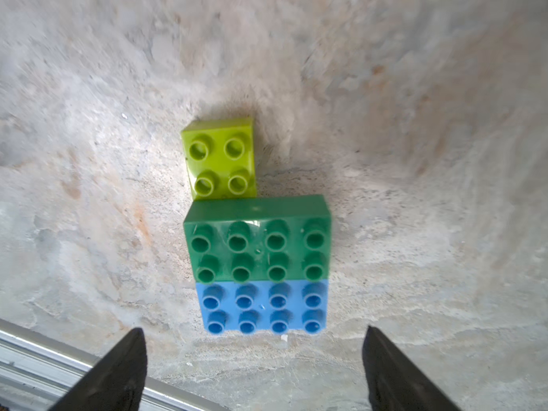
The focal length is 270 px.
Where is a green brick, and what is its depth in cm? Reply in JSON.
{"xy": [250, 238], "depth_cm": 11.7}
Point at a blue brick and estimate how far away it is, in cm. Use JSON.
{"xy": [255, 306], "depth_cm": 13.5}
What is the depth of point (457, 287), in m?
0.171
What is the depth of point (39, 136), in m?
0.146
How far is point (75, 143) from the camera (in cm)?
14.7
